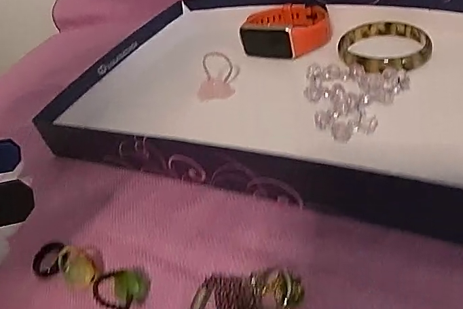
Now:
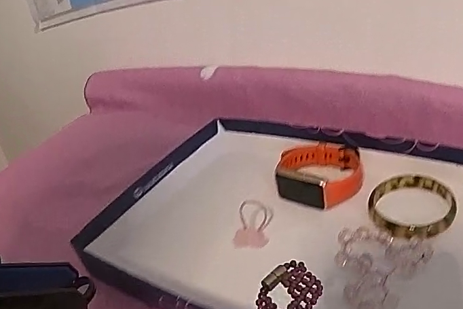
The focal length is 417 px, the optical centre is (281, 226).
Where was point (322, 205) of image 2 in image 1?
[290, 55]
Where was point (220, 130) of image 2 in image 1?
[185, 11]
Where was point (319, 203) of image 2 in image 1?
[287, 53]
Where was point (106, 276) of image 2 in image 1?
[68, 146]
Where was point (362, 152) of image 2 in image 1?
[329, 7]
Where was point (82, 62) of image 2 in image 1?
out of view
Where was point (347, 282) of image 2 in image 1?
[320, 111]
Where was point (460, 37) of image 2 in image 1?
out of view
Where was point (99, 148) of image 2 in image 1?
[67, 56]
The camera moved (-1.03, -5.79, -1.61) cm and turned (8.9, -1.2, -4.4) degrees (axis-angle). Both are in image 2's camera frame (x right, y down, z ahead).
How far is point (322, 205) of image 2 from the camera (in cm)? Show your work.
Same point in image 1: (290, 55)
Lens distortion: too large to triangulate
Depth by eye ~ 29.4 cm
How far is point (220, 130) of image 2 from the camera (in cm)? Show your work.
Same point in image 1: (185, 11)
Lens distortion: too large to triangulate
Depth by eye ~ 38.6 cm
